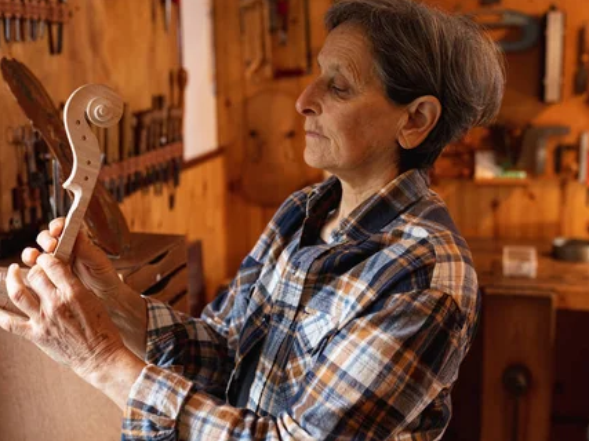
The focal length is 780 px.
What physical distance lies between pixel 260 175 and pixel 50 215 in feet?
6.15

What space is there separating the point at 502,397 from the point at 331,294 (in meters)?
1.68

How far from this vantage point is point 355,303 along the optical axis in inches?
43.5

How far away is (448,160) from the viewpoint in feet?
11.0

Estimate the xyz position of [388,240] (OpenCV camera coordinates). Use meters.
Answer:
(0.14, 0.03, 1.17)

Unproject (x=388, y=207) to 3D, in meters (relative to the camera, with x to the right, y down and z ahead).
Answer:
(0.15, -0.02, 1.24)

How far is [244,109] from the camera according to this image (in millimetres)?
3644

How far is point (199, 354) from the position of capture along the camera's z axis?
141cm

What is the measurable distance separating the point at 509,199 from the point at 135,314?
2.37m

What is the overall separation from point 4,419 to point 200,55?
2.05 m

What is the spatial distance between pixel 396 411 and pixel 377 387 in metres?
0.05

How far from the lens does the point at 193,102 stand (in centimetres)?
322

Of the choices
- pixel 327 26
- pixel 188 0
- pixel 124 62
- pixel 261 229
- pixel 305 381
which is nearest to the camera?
pixel 305 381

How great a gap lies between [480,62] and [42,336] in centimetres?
78

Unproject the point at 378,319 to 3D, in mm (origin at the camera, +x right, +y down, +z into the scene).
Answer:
(112, 132, 1045)

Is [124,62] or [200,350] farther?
[124,62]

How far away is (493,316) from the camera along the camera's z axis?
259cm

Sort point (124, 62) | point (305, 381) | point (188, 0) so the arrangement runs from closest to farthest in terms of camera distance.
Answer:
point (305, 381) < point (124, 62) < point (188, 0)

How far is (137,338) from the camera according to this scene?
135cm

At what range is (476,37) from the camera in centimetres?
125

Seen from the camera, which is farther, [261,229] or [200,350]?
[261,229]

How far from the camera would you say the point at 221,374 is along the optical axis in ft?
4.69

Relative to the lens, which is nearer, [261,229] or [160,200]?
[160,200]
